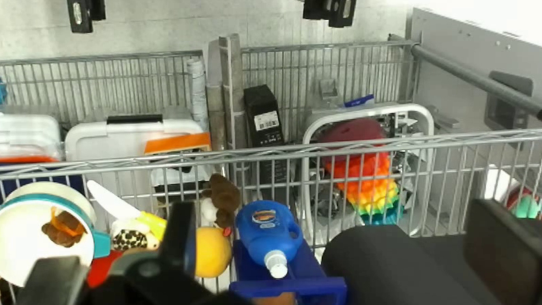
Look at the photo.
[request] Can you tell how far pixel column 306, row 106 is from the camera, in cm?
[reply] 128.1 cm.
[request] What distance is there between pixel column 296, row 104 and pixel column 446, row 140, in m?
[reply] 0.609 m.
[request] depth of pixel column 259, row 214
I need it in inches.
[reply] 24.7 in.
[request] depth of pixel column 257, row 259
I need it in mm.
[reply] 586 mm.
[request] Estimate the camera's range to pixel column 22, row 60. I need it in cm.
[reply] 109.6 cm.
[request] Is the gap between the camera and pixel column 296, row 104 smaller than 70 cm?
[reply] No.
